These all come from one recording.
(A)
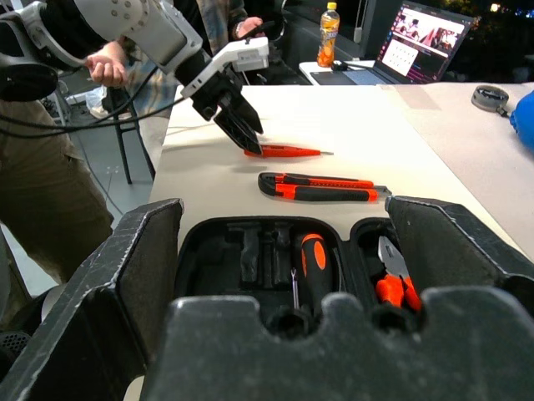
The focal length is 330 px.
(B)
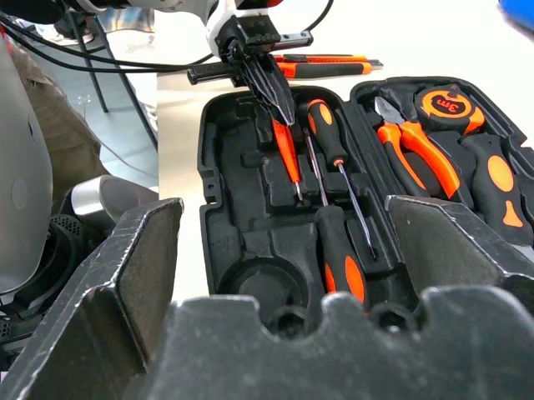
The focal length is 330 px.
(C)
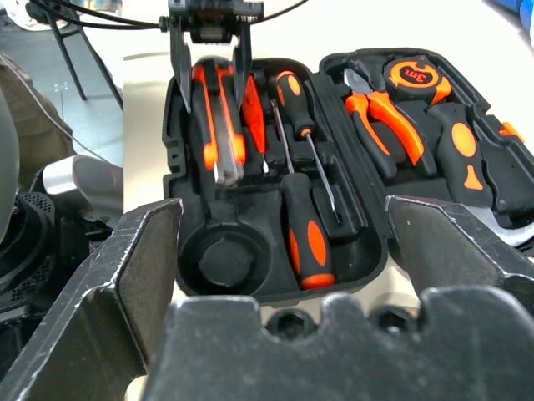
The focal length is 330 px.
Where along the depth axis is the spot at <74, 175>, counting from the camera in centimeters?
39.3 centimeters
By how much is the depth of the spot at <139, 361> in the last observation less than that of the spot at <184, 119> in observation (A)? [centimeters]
45.5 centimeters
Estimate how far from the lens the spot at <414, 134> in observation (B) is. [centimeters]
28.8 centimeters
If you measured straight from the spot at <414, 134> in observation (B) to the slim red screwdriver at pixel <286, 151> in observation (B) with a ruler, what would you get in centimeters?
11.5 centimeters
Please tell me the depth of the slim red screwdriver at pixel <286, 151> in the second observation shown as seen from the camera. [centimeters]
28.0 centimeters
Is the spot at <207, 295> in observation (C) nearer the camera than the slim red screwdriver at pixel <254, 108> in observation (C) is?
yes
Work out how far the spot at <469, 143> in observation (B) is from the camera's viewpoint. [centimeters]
28.1 centimeters
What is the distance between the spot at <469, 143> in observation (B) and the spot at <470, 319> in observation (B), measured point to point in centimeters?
28.2 centimeters
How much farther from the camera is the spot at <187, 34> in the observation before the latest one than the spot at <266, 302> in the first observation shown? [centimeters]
19.8 centimeters
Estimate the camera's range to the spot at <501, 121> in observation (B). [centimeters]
30.0 centimeters
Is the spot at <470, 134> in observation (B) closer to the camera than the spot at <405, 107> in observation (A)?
yes
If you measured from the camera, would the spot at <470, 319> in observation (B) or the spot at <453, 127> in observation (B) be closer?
the spot at <470, 319> in observation (B)
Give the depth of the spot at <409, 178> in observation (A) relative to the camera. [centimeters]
40.6 centimeters
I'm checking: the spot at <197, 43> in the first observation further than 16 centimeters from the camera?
yes
